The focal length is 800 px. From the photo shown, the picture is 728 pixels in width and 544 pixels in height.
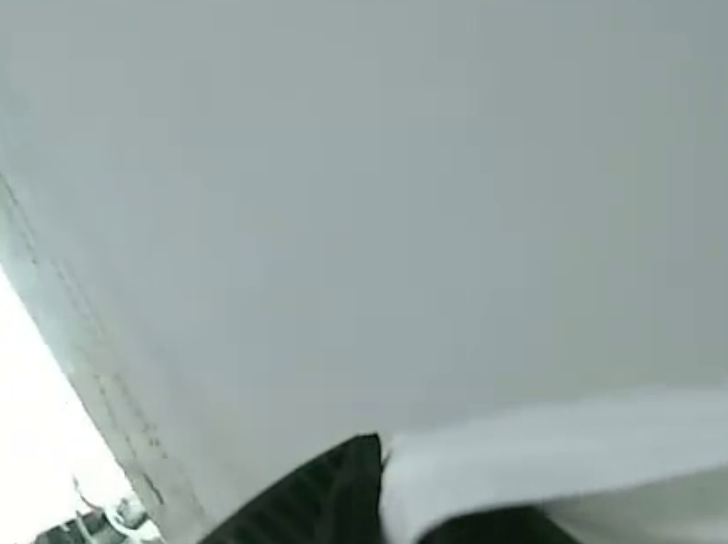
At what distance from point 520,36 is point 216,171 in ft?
0.67

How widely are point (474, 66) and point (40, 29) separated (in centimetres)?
25.8

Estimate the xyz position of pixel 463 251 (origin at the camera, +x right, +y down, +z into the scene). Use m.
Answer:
(0.064, -0.013, 0.513)

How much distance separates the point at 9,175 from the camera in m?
0.53

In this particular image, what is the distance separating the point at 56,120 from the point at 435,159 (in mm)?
232

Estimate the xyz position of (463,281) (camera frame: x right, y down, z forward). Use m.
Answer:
(0.064, 0.006, 0.517)

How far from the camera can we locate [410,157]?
1.645 ft

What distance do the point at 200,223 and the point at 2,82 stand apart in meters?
0.14

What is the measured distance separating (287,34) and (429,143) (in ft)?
0.34

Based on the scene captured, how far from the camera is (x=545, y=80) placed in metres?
0.48

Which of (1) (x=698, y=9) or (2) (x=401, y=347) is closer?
(1) (x=698, y=9)

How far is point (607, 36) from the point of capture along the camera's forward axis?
47.4 cm

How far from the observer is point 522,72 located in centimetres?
48.4

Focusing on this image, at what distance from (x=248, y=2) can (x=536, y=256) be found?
23.0 cm

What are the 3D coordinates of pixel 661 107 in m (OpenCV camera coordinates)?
(0.178, -0.099, 0.477)

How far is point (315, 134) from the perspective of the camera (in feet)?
1.66

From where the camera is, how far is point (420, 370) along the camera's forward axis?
1.752ft

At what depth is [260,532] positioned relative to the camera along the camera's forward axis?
0.10 metres

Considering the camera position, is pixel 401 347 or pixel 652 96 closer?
pixel 652 96

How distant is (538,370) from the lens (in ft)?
1.71
